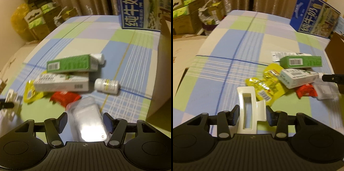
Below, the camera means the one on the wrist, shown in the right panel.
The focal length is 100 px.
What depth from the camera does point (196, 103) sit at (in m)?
0.187

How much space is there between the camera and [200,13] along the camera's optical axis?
64.7cm

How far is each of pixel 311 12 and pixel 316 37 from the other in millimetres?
166

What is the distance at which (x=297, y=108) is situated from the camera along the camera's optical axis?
21.9cm

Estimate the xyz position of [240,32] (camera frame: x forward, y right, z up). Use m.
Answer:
(0.341, -0.069, 0.206)

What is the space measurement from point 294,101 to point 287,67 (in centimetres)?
8.6

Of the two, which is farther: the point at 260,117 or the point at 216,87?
the point at 216,87

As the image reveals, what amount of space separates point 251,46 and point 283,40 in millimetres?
144

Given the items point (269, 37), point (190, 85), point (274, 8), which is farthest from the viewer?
point (274, 8)

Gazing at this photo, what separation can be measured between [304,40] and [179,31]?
1183 millimetres

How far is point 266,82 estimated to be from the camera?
0.751 feet

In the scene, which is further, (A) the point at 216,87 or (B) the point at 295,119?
(A) the point at 216,87

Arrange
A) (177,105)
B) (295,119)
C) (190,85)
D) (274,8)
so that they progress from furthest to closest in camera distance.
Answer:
(274,8) > (190,85) > (177,105) > (295,119)

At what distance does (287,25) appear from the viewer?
1.477 feet

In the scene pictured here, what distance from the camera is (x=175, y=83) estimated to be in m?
0.476

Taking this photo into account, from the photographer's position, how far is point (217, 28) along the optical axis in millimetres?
344

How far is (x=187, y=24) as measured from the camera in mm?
654

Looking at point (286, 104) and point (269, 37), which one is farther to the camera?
point (269, 37)

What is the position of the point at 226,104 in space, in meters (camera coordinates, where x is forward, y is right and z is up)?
(0.200, -0.068, -0.040)

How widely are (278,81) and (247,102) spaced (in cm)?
9.2

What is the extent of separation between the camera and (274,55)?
297 millimetres

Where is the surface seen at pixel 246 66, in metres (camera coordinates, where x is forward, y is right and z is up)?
(0.262, -0.033, 0.052)

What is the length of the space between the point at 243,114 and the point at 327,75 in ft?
0.742
